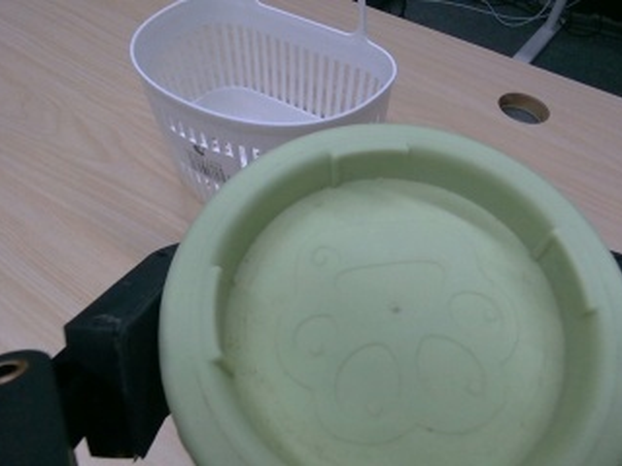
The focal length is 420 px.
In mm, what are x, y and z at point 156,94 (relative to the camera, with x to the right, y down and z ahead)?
(-82, -74, 231)

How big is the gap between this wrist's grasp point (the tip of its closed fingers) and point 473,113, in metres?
0.331

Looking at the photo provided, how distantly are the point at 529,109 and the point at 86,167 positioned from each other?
408 mm

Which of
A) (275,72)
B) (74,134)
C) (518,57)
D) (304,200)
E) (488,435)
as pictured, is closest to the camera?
(488,435)

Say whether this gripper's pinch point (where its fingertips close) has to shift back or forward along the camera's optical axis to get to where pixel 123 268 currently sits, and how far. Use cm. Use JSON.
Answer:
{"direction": "forward", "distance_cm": 16.9}

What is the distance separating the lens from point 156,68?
0.929 ft

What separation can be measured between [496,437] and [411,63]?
1.436 feet

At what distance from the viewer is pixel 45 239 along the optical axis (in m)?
0.294

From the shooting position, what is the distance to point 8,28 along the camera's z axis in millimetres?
456

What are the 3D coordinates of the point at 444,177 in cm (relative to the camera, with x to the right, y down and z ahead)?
(2.6, -1.1, 8.0)

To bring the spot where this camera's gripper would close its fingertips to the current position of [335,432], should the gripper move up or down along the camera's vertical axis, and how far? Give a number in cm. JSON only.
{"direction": "down", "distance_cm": 2.4}

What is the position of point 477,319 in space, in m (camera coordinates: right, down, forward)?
(0.028, 0.015, 0.070)

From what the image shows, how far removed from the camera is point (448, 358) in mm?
67

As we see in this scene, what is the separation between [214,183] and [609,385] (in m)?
0.239

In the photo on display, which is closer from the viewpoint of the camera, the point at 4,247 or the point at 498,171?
the point at 498,171

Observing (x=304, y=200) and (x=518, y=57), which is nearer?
(x=304, y=200)

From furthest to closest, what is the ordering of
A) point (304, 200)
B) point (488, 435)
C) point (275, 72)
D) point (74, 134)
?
point (74, 134) > point (275, 72) > point (304, 200) > point (488, 435)

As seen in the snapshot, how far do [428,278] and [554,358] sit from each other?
0.024 m

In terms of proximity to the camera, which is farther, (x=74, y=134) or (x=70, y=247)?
(x=74, y=134)

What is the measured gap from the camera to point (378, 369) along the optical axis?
67 millimetres

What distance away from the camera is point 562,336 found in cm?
6.7

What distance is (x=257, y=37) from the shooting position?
12.06 inches

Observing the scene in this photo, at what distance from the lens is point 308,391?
0.217ft

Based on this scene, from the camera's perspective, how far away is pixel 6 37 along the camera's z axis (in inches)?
17.47

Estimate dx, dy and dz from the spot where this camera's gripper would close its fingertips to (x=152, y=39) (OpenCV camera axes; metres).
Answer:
(-0.118, -0.130, 0.165)

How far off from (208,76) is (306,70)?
82 mm

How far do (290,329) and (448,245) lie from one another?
0.106 feet
